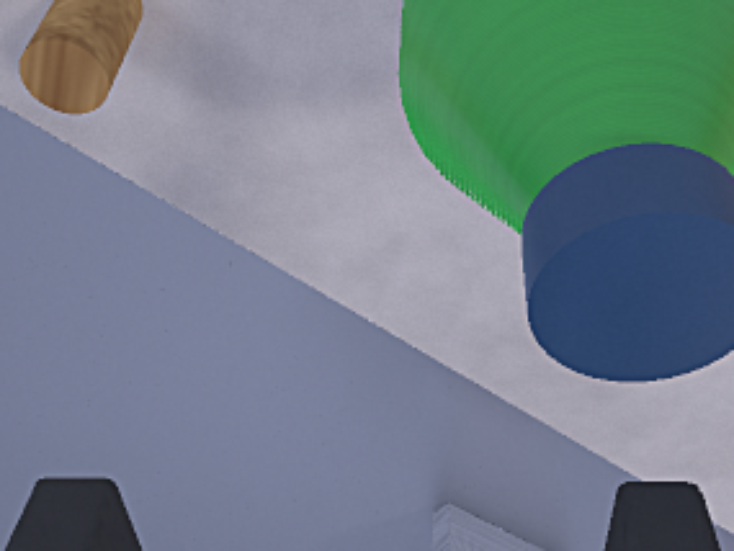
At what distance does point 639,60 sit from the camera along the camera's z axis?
122 millimetres

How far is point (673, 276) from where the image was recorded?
0.368 feet

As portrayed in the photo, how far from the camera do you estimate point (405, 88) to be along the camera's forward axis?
0.154 meters

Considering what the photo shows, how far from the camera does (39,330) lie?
1.432 m

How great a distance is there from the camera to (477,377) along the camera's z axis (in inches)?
15.25

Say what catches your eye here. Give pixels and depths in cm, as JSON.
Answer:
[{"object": "cylinder", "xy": [81, 39], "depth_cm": 24.8}, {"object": "bottle", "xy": [593, 24], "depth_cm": 12.5}]

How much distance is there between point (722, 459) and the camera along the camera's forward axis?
0.419 meters

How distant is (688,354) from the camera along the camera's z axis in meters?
0.122
